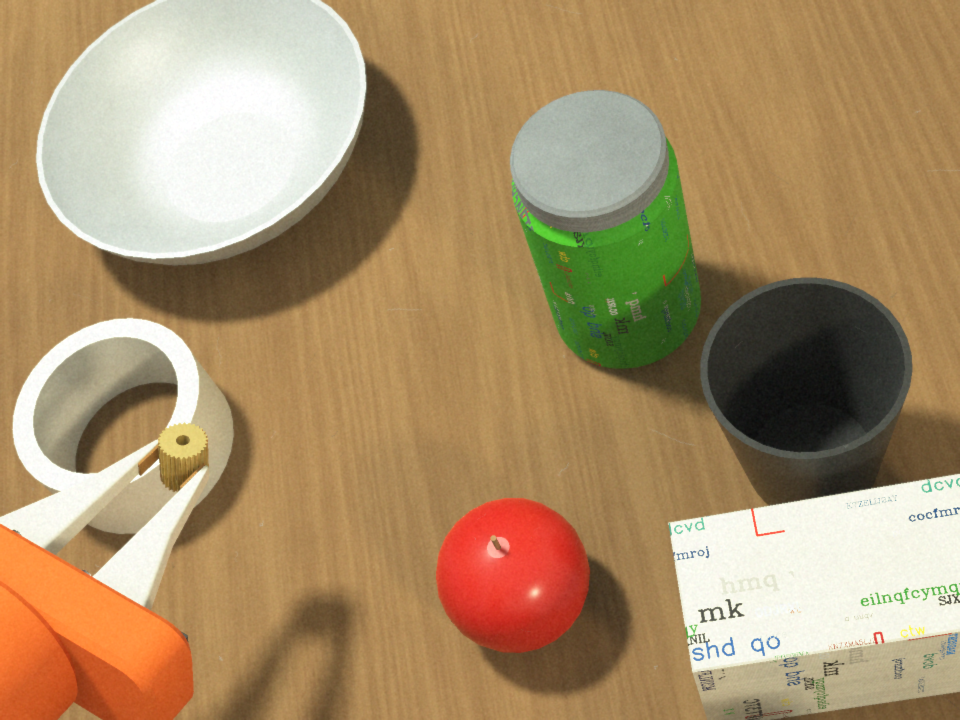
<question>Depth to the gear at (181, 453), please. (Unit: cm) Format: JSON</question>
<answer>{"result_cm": 64.5}</answer>
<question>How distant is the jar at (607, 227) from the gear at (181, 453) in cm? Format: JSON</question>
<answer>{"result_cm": 20.3}</answer>
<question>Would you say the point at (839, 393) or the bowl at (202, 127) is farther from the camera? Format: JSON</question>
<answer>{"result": "bowl at (202, 127)"}</answer>
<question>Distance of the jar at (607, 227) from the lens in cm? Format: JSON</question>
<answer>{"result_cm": 65.5}</answer>
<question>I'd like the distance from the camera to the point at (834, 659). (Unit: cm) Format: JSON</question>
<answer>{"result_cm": 59.9}</answer>
